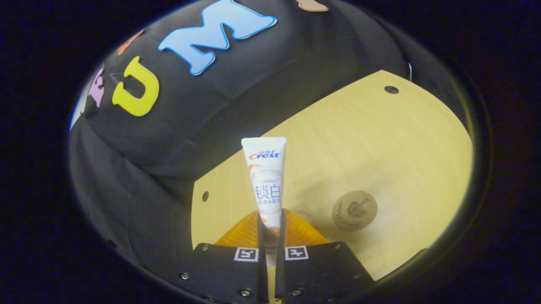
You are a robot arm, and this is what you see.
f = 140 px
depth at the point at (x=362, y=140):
26.7 centimeters
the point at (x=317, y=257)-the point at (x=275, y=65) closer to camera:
the point at (x=317, y=257)
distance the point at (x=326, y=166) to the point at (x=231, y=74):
41.3 centimeters
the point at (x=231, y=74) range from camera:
34.3 centimeters
